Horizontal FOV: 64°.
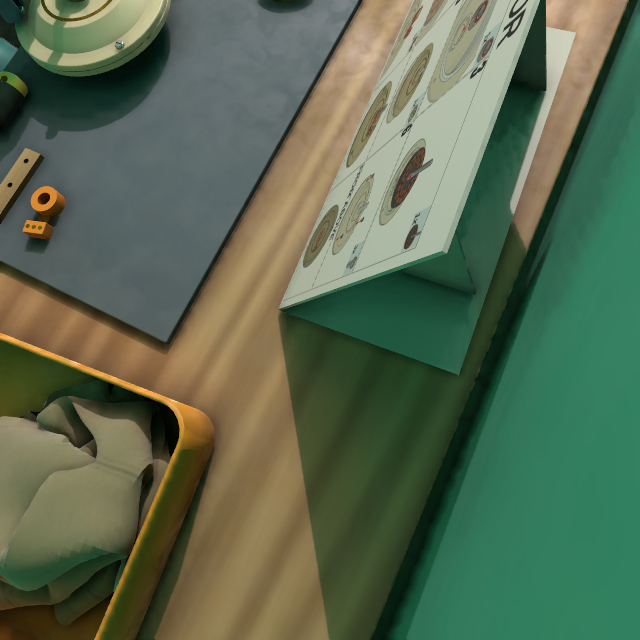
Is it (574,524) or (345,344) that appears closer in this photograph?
(574,524)

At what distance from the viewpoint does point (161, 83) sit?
2.061ft

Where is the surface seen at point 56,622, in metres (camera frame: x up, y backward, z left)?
(-0.282, -0.474, 0.245)

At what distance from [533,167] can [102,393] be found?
50.4 cm

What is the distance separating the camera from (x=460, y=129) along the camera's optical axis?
0.297 m

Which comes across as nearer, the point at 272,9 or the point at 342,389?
the point at 342,389

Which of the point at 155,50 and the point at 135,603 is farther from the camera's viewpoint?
the point at 155,50

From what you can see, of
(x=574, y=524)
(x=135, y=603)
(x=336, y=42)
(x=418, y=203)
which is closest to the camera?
(x=574, y=524)

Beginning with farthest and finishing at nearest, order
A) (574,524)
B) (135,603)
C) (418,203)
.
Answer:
1. (135,603)
2. (418,203)
3. (574,524)

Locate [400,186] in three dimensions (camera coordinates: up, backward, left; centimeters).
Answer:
(9.2, -34.9, -5.5)

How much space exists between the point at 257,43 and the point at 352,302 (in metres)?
0.355

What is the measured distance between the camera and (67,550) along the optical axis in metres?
0.386

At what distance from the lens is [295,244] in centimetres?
55.4

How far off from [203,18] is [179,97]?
0.120 meters

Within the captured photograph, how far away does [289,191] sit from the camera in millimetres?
573

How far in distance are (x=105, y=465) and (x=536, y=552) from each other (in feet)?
1.180

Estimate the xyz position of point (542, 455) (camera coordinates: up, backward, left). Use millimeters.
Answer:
(-55, -207, -91)

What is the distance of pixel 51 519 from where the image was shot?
15.52 inches

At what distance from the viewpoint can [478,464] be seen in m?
0.352

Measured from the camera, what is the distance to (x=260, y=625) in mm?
454

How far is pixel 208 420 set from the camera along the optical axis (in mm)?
499

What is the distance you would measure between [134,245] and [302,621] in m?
0.416

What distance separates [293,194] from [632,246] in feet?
1.356
